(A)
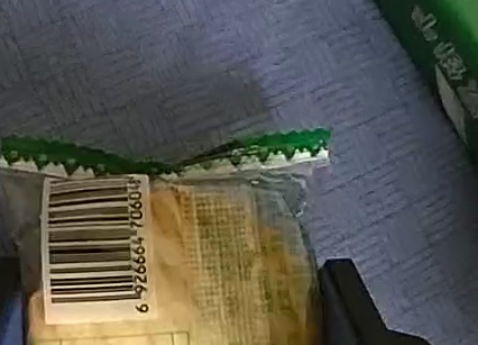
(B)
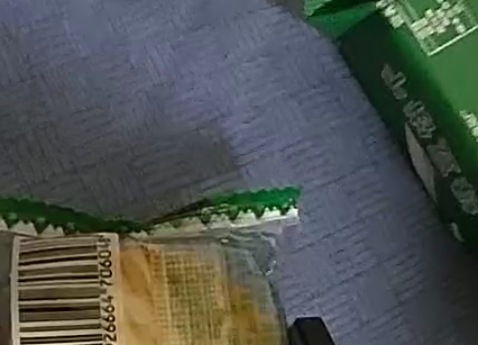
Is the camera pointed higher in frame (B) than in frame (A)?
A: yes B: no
A: yes
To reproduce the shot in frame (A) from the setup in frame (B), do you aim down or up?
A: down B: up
A: down
